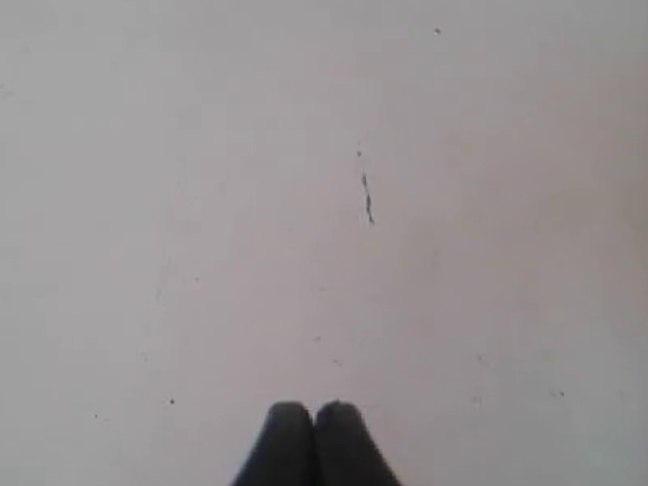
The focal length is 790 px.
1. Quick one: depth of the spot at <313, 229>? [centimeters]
35.4 cm.
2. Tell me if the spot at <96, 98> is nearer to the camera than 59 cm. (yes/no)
Yes
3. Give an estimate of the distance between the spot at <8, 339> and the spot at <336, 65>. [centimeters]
Looks like 21.8 cm.
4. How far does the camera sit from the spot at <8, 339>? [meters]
Close to 0.297 m.
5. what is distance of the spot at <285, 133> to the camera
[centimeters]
It's roughly 38.5 cm from the lens.
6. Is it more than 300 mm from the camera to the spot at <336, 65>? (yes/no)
Yes
